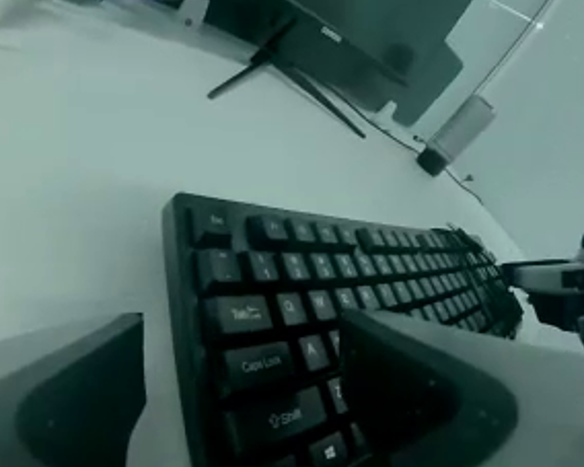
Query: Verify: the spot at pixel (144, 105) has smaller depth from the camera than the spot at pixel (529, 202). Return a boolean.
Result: True
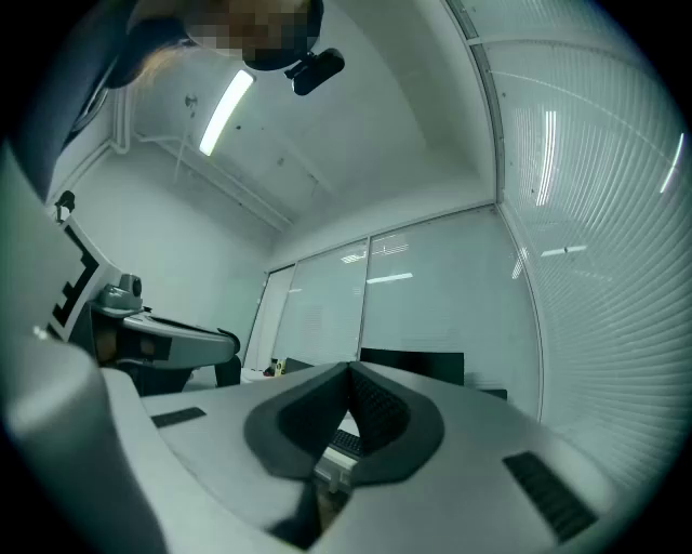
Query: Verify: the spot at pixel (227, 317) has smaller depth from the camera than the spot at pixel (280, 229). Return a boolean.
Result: True
